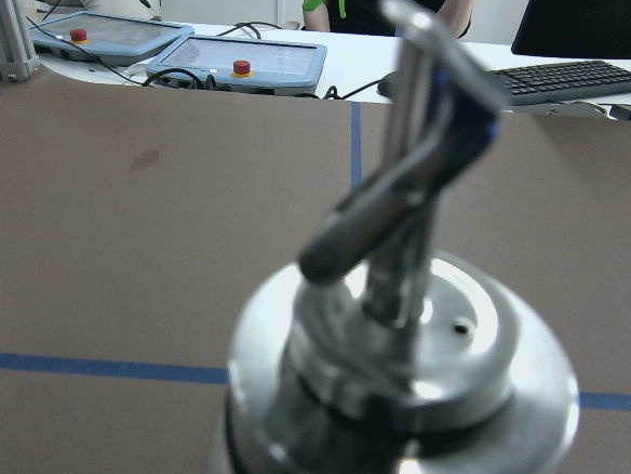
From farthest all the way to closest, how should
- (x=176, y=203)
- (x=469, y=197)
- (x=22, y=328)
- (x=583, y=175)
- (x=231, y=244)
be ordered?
1. (x=583, y=175)
2. (x=469, y=197)
3. (x=176, y=203)
4. (x=231, y=244)
5. (x=22, y=328)

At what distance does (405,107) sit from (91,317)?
239mm

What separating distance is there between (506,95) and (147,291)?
753mm

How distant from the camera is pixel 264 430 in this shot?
155 mm

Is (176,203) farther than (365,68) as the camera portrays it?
No

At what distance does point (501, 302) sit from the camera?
7.02 inches

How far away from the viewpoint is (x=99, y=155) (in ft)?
1.490

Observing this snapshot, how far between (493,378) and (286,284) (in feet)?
0.340

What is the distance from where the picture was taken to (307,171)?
1.484 ft

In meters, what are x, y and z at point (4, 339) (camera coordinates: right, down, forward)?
(-0.173, 0.057, 0.281)

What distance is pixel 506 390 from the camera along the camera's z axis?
16.1 centimetres

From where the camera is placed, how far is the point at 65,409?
249 mm

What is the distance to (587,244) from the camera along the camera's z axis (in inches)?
15.14

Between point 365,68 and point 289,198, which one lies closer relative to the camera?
point 289,198

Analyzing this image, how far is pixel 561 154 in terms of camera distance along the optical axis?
50.9cm

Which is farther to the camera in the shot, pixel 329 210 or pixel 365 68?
pixel 365 68

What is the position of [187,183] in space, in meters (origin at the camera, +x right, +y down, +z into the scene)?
(-0.108, -0.045, 0.424)

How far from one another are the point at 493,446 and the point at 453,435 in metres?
0.014

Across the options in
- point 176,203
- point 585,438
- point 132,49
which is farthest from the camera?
point 132,49

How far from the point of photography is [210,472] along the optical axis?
22.7cm

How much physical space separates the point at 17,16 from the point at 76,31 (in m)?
0.445

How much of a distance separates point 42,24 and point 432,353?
114.2 centimetres

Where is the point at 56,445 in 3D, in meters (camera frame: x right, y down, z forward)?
(-0.120, 0.096, 0.234)
